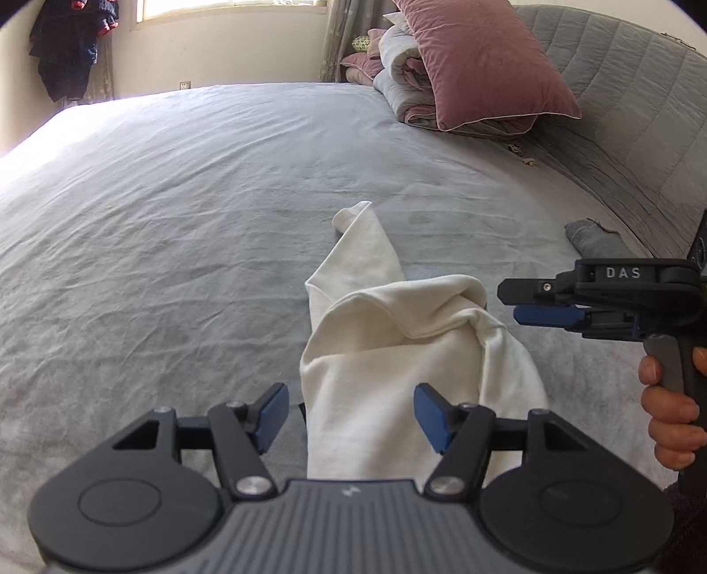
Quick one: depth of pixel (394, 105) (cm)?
Around 89.3 cm.
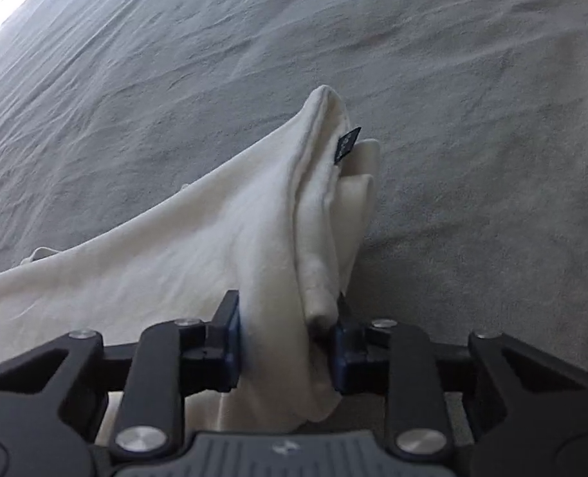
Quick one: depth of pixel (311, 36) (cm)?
Around 35.5 cm.
